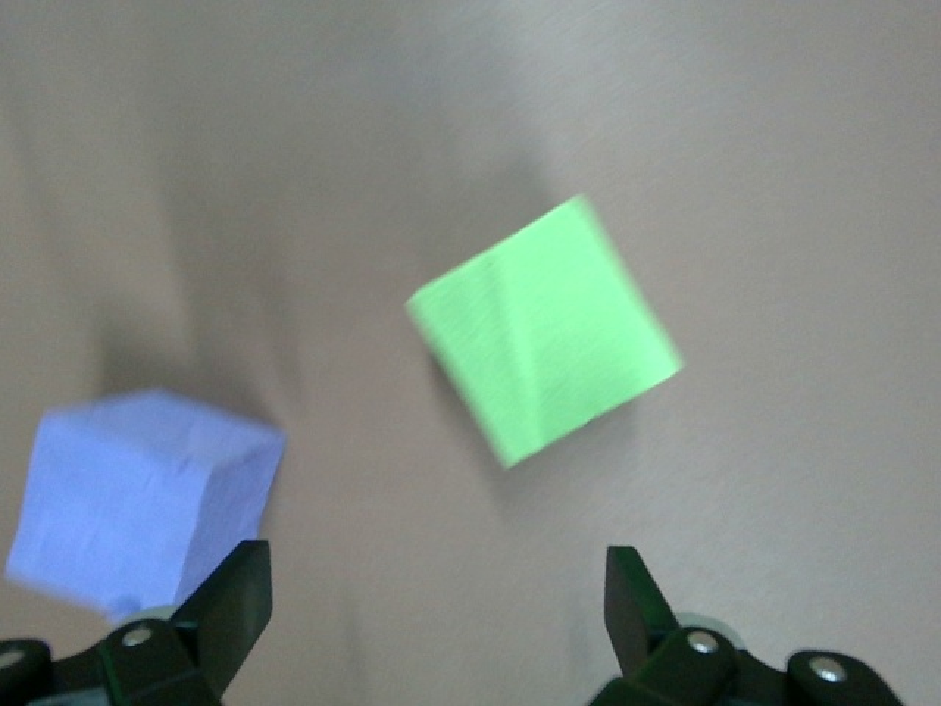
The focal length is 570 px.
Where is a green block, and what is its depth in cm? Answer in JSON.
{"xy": [544, 331], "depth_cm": 16.9}
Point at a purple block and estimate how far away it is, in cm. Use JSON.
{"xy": [149, 481], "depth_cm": 18.8}
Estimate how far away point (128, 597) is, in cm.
19.1
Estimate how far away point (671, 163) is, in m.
0.220
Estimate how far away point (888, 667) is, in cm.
22.7
